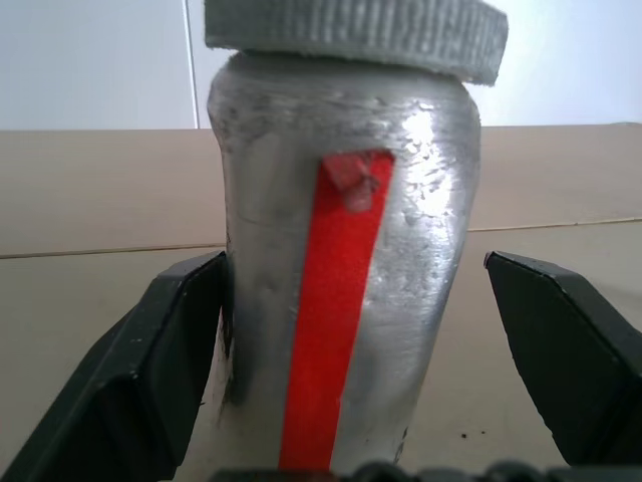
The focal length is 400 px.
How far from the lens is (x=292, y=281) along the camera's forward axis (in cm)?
6.5

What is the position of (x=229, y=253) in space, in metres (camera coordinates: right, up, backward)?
(-0.018, -0.002, -0.078)

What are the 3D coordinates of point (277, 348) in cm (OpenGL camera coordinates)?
(-0.8, -1.9, -6.9)

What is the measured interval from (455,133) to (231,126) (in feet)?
0.12

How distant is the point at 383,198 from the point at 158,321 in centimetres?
4.2

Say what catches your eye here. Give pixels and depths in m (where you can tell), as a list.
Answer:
- lid [356,35]
- jar [340,291]: 0.065 m

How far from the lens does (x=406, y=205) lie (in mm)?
65

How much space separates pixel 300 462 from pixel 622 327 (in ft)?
0.20

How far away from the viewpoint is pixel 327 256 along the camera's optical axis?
0.06 m

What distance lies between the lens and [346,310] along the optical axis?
6.6cm

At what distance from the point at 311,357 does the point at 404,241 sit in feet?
0.08

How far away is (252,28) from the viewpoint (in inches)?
2.41

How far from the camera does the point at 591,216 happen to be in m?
0.28

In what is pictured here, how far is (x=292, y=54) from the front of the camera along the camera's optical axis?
0.198 ft

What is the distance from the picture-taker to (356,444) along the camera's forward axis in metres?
0.08
